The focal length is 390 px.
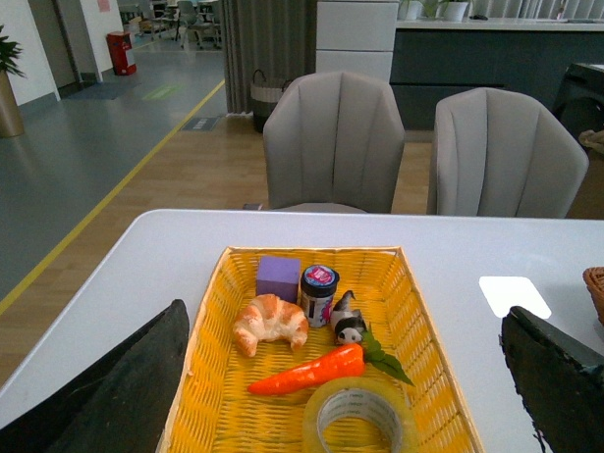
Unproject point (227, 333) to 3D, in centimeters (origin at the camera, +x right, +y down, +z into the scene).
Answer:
(-9.7, 14.0, 50.9)

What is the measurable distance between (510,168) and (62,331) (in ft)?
3.844

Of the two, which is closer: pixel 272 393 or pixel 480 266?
pixel 272 393

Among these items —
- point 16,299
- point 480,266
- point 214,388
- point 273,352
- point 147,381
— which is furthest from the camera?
point 16,299

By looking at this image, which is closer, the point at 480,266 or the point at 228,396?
the point at 228,396

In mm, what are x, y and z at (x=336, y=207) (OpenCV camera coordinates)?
(124, -68, 1419)

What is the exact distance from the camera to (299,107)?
1.251 metres

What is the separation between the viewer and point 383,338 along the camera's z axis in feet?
1.706

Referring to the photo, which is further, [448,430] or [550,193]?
[550,193]

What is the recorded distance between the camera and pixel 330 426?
1.366ft

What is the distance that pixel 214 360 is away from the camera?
0.458 metres

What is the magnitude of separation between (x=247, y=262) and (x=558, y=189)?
1014 millimetres

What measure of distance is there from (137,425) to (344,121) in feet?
4.099

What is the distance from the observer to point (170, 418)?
1.150ft

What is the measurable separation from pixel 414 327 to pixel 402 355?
0.038m

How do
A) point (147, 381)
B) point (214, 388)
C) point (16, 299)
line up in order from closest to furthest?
point (147, 381) → point (214, 388) → point (16, 299)

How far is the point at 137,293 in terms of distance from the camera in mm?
620

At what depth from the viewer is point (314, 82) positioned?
4.025 feet

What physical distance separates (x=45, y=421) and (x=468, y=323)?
585 millimetres

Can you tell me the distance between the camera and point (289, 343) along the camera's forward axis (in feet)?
1.683

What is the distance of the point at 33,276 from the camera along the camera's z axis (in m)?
1.795

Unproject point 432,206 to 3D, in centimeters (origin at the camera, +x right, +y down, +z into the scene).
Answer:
(37.1, -5.7, 110.9)

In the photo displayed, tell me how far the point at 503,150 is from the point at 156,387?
4.074 ft
